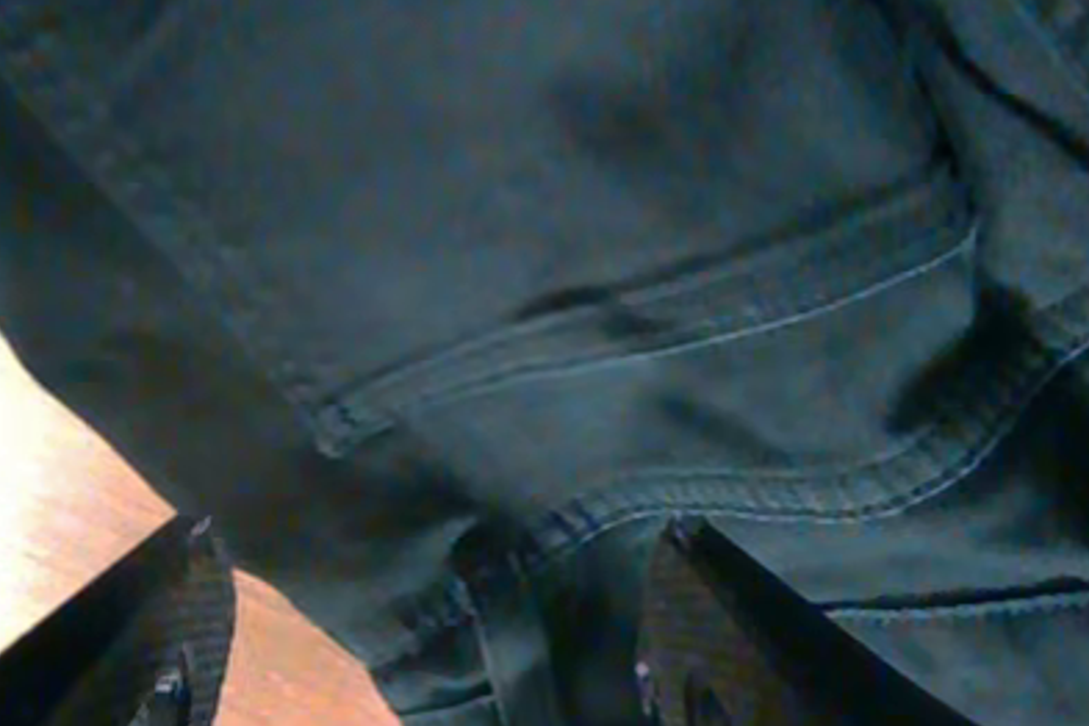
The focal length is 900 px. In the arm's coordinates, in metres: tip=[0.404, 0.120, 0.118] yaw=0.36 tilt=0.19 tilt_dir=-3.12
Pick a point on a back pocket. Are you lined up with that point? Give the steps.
Back pocket: pixel (580, 156)
Going straight down, the gripper lands at: (534, 195)
Error right in the image ≈ 0.010 m
Error up in the image ≈ 0.009 m
Image right, in the arm's axes = (cos(yaw), sin(yaw)) = (cos(0.36), sin(0.36)) = (0.936, 0.352)
Image up, in the arm's axes = (-sin(yaw), cos(yaw)) = (-0.352, 0.936)
Move = error right × image right + error up × image up = 0.010 × (0.936, 0.352) + 0.009 × (-0.352, 0.936) = (0.006, 0.012) m
Target = tip + move = (0.404, 0.120) + (0.006, 0.012) = (0.410, 0.132) m
Length of the move = √(0.006² + 0.012²) = 0.013 m
Lined up (within 0.02 m)? 0.013 < 0.02, so yes
